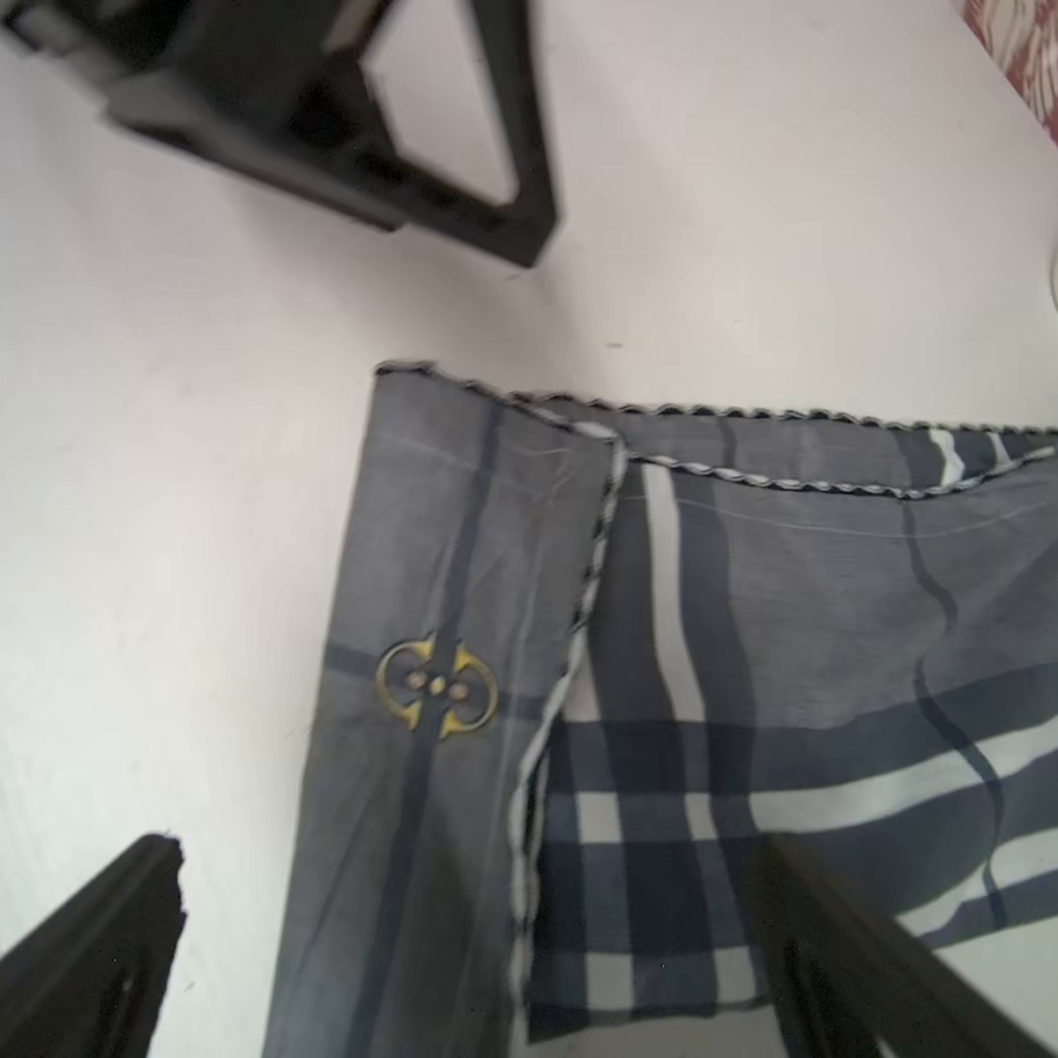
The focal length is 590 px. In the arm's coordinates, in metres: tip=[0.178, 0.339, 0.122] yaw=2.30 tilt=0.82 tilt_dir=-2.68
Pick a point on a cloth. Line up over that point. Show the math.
Cloth: pixel (691, 629)
Where the gripper would land: (366, 798)
Error right in the picture ≈ 0.125 m
Error up in the picture ≈ 0.056 m
Picture right, in the arm's axes = (cos(yaw), sin(yaw)) = (cos(2.30), sin(2.30)) = (-0.666, 0.746)
Picture up, in the arm's axes = (-sin(yaw), cos(yaw)) = (-0.746, -0.666)
Move = error right × picture right + error up × picture up = 0.125 × (-0.666, 0.746) + 0.056 × (-0.746, -0.666) = (-0.125, 0.056) m
New position = tip + move = (0.178, 0.339) + (-0.125, 0.056) = (0.053, 0.395) m
Distance to move = √((-0.125)² + 0.056²) = 0.137 m
Already lined up (within 0.02 m)? 0.137 ≥ 0.02, so no
